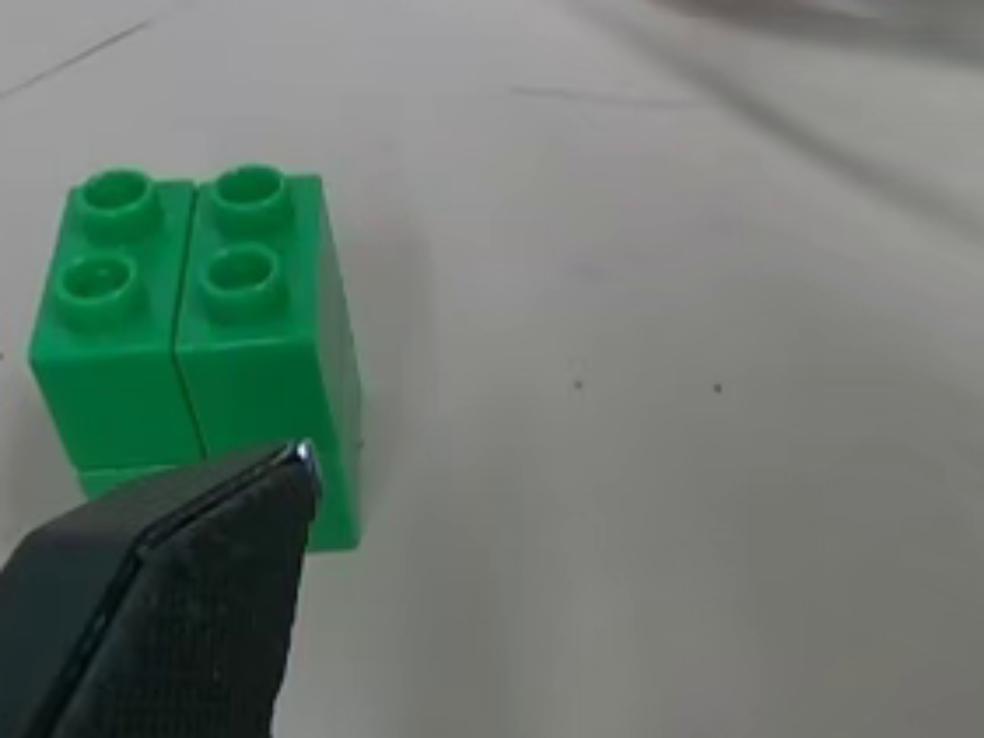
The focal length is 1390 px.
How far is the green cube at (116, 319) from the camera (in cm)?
16.9
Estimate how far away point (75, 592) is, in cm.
7.2
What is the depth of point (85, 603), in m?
0.071
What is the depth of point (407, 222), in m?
0.236
